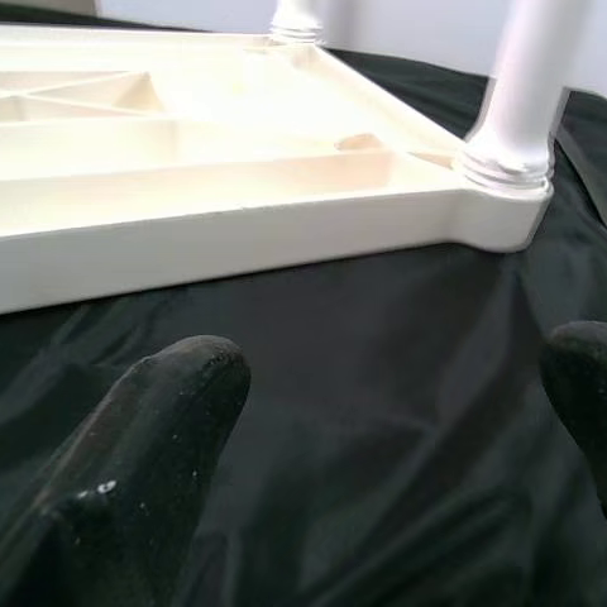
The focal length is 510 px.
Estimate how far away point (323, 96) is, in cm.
39.6
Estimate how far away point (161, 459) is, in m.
0.065
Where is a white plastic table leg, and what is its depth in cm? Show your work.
Location: (296, 19)
Endpoints: (272, 21), (320, 21)
Span in the image = 320 - 272 = 48 px
Real span ~ 4.6 cm
Depth = focal length * real span / span in the image = 510 * 4.6 / 48 = 48.9 cm
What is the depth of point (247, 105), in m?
0.383
